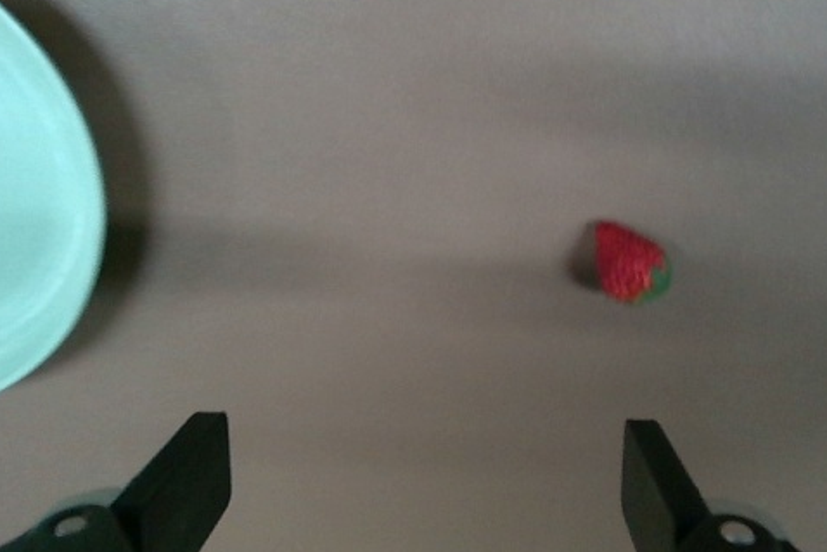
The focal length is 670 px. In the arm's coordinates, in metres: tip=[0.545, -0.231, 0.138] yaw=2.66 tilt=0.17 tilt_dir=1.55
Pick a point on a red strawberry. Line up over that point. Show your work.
Red strawberry: at (630, 263)
Where the gripper would land: (422, 268)
Gap right in the image ≈ 0.088 m
Gap up in the image ≈ 0.006 m
Image right, in the arm's axes = (cos(yaw), sin(yaw)) = (cos(2.66), sin(2.66)) = (-0.886, 0.463)
Image up, in the arm's axes = (-sin(yaw), cos(yaw)) = (-0.463, -0.886)
Move = gap right * image right + gap up * image up = 0.088 * (-0.886, 0.463) + 0.006 * (-0.463, -0.886) = (-0.081, 0.035) m
Target = tip + move = (0.545, -0.231) + (-0.081, 0.035) = (0.464, -0.196) m
Distance to move = sqrt((-0.081)^2 + 0.035^2) = 0.088 m
Already lined up (within 0.02 m)? 0.088 >= 0.02, so no
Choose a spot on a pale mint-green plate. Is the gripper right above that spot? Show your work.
Pale mint-green plate: at (7, 205)
Where the gripper would land: (422, 268)
Gap right in the image ≈ -0.170 m
Gap up in the image ≈ 0.038 m
Image right, in the arm's axes = (cos(yaw), sin(yaw)) = (cos(2.66), sin(2.66)) = (-0.886, 0.463)
Image up, in the arm's axes = (-sin(yaw), cos(yaw)) = (-0.463, -0.886)
Move = gap right * image right + gap up * image up = -0.170 * (-0.886, 0.463) + 0.038 * (-0.463, -0.886) = (0.133, -0.112) m
Target = tip + move = (0.545, -0.231) + (0.133, -0.112) = (0.678, -0.343) m
Distance to move = sqrt(0.133^2 + (-0.112)^2) = 0.174 m
Lined up (within 0.02 m)? 0.174 >= 0.02, so no
